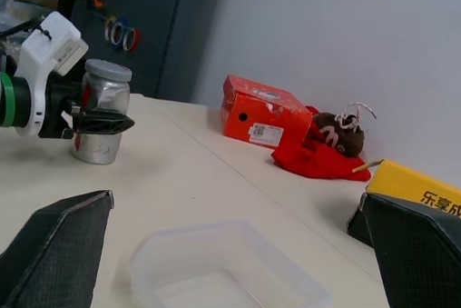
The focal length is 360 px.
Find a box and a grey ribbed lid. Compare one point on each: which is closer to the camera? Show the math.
Box: pixel (262, 114), depth ~ 68.6 cm
Grey ribbed lid: pixel (104, 69), depth ~ 38.3 cm
Comparison: 38.3 < 68.6
Closer: grey ribbed lid
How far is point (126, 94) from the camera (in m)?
0.410
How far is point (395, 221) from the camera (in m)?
0.083
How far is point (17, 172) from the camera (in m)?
0.354
